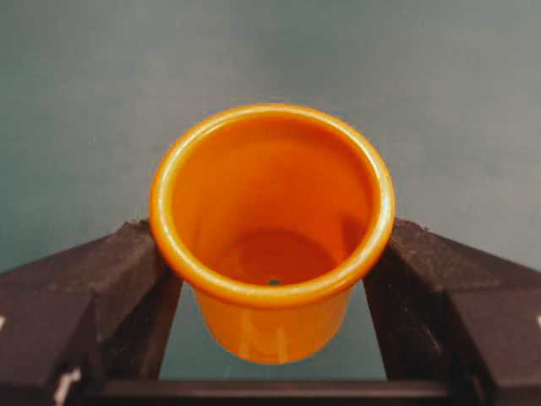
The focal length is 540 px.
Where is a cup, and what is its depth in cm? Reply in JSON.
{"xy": [272, 220], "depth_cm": 16.2}
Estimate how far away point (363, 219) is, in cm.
13.5
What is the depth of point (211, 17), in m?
0.375
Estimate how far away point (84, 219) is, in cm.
29.2
